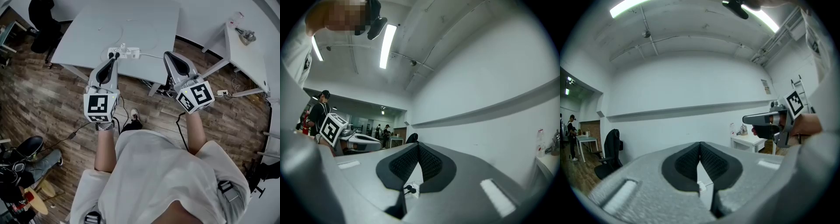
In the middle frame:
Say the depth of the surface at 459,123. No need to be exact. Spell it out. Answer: one hundred eleven centimetres
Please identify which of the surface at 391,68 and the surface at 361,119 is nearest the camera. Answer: the surface at 391,68
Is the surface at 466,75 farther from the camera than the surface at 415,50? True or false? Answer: false
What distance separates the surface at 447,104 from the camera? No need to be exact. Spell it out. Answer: one hundred twenty-seven centimetres
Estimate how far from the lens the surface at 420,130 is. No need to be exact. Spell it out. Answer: two hundred thirty-five centimetres
